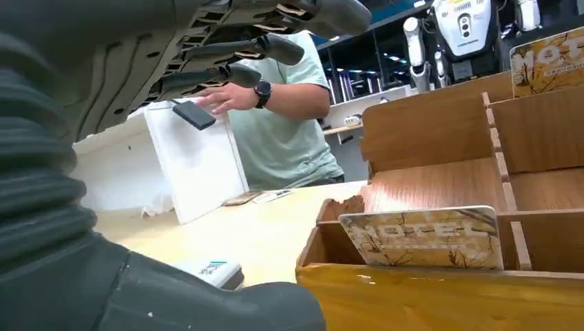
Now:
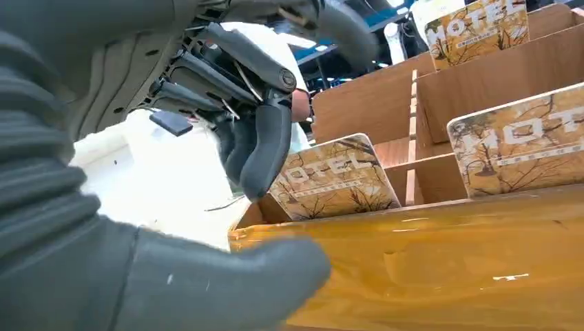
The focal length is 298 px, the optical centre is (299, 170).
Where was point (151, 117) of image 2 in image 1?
[174, 109]
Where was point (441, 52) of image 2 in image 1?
[525, 78]
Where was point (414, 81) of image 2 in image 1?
[488, 106]
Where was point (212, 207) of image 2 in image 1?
[232, 201]
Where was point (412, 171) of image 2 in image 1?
[517, 223]
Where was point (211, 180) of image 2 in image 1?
[230, 174]
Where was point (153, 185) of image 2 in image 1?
[174, 177]
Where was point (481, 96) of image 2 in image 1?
[564, 129]
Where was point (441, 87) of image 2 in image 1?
[519, 116]
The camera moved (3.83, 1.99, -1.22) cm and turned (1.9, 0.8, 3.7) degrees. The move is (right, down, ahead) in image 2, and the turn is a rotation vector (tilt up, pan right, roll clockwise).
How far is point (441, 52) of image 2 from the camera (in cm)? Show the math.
Match in image 1: (525, 78)
Lens distortion: small
Corrected for the turn = (525, 78) rotated by (-1.9, -0.8, -3.7) degrees = (510, 76)
Parallax in x = 510 − 441 = 69 px
Pixels from centre = 510 − 299 = 211 px
Depth = (focal length × move right − pixels from centre × move ahead) ÷ parallax = (298 × 3.83 − 211 × (-1.22)) ÷ 69 = (1141.34 − (-257.42)) ÷ 69 = 1398.76 ÷ 69 = 20.3 cm
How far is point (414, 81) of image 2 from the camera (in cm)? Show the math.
Match in image 1: (488, 106)
Lens distortion: small
Corrected for the turn = (488, 106) rotated by (-1.9, -0.8, -3.7) degrees = (477, 105)
Parallax in x = 477 − 414 = 63 px
Pixels from centre = 477 − 299 = 178 px
Depth = (focal length × move right − pixels from centre × move ahead) ÷ parallax = (298 × 3.83 − 178 × (-1.22)) ÷ 63 = (1141.34 − (-217.16)) ÷ 63 = 1358.5 ÷ 63 = 21.6 cm
